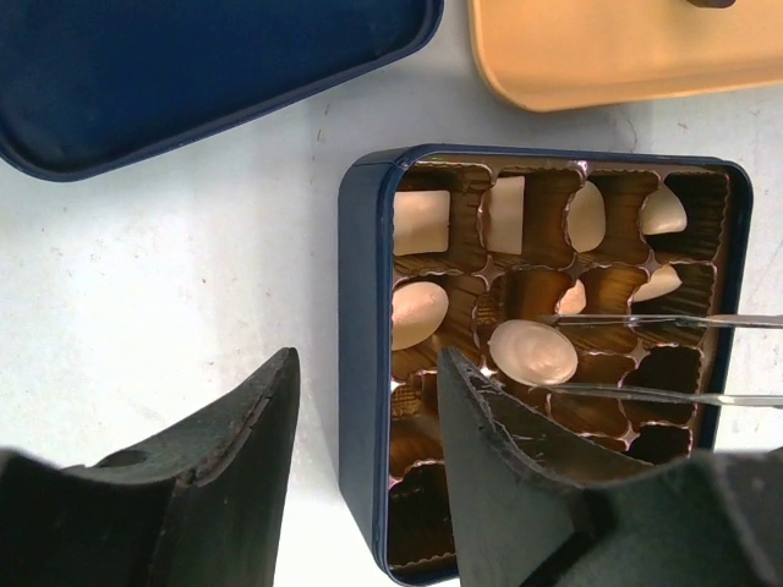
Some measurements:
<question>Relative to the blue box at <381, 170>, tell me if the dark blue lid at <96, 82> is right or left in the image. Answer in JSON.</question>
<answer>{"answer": "left"}</answer>
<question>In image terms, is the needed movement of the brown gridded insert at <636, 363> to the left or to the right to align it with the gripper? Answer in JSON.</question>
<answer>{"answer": "left"}</answer>
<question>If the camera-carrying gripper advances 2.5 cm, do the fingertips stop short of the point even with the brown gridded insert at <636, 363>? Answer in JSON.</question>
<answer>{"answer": true}</answer>
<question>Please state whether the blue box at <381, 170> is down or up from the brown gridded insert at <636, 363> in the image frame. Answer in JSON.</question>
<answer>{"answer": "up"}</answer>
